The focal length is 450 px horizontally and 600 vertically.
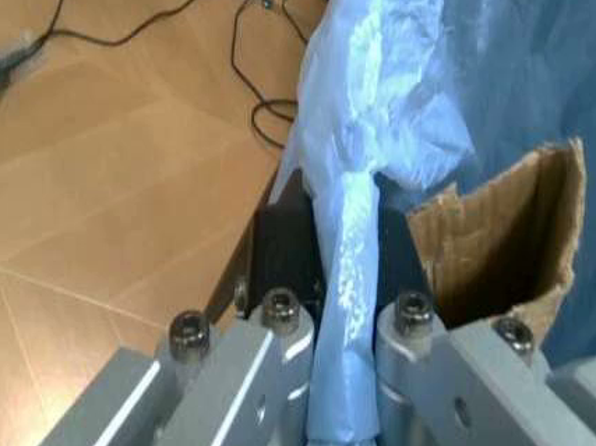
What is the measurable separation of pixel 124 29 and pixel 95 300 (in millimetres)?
502

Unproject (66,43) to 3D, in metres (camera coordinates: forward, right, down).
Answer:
(0.963, -0.508, -0.295)

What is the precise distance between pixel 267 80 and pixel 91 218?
50.9 centimetres

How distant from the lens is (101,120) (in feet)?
3.049

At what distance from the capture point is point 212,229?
0.938 meters

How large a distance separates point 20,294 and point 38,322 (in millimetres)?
49

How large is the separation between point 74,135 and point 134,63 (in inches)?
7.86

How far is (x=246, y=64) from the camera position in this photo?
1137 mm

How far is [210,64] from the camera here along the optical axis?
1092 mm

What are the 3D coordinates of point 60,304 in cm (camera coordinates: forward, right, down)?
(77.8, -41.2, 10.6)

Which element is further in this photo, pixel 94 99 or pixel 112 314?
pixel 94 99

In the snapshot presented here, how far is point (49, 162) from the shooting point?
0.859m

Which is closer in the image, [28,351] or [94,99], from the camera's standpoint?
[28,351]

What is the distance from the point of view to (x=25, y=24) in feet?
3.090

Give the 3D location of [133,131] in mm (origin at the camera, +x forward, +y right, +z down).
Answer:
(948, -350, -146)

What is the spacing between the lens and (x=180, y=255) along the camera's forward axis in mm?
892

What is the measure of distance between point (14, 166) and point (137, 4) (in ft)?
1.404

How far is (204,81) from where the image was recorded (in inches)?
42.02

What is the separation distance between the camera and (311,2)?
4.332 feet

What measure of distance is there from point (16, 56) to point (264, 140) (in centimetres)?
54.0
